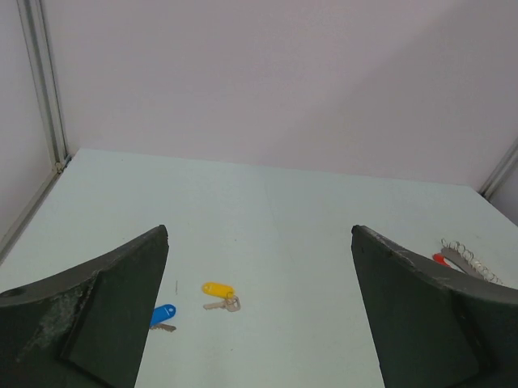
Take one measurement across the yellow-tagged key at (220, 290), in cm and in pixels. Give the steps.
True span ~ 4.7 cm
Opposite edges: (202, 287), (233, 293)
Apparent span = sqrt((233 - 202)**2 + (293 - 287)**2) = 32 px
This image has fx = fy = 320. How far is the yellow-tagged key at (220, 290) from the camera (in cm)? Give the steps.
Depth = focal length * true span / apparent span = 320 * 4.7 / 32 = 47.0 cm
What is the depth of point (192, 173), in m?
0.723
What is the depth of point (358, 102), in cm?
74.8
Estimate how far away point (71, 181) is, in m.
0.615
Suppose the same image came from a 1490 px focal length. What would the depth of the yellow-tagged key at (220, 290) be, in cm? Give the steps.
Depth = focal length * true span / apparent span = 1490 * 4.7 / 32 = 218.8 cm
